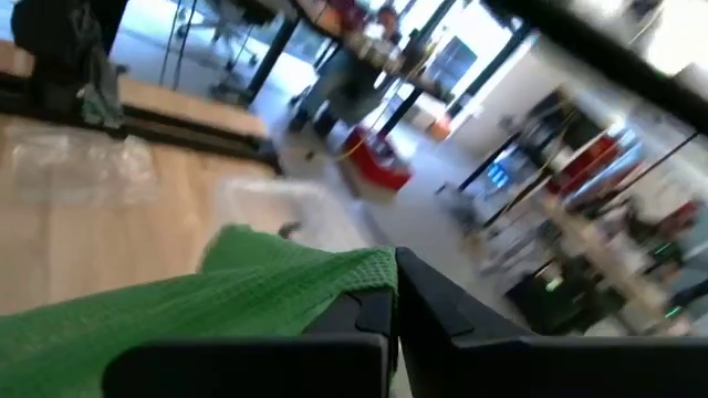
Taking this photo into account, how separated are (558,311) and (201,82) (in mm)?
3254

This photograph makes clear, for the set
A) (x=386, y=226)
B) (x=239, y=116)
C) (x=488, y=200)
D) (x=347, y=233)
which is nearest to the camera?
(x=347, y=233)

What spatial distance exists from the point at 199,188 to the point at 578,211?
142.24 inches

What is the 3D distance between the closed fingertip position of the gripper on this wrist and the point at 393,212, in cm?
276.4

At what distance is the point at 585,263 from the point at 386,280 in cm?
334.9

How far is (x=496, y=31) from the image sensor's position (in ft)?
12.053

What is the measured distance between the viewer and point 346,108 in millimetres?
2970

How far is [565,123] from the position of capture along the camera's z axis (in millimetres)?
3420

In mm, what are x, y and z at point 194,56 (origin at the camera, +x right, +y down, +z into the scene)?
(-1263, -1086, 2672)

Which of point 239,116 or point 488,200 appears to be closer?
point 239,116

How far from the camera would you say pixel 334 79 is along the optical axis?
2.783m

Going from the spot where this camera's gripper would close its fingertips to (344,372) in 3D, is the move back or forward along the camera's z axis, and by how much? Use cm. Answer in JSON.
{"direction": "back", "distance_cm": 7.4}

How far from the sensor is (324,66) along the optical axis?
9.131 feet

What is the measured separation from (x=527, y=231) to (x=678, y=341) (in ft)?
12.311

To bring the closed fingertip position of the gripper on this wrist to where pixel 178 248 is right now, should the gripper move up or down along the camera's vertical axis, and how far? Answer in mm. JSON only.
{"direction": "down", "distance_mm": 47}

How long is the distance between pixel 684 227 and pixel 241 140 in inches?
149.26

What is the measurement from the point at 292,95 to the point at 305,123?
364 millimetres

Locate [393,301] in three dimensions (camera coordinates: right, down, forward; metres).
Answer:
(0.007, 0.022, 0.077)

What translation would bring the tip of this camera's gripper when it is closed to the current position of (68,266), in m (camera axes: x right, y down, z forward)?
(-0.334, 0.055, 0.279)

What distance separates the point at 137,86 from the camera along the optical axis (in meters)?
0.654

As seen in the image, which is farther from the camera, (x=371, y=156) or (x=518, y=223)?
(x=518, y=223)

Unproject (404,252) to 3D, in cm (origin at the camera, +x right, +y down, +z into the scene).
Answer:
(1.2, 1.5, 10.2)

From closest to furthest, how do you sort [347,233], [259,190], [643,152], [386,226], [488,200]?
[259,190], [347,233], [386,226], [643,152], [488,200]

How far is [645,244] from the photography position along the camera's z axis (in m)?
3.131

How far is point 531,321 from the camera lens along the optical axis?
2975 millimetres

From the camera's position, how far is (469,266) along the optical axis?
302.1cm

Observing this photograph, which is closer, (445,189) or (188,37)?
(188,37)
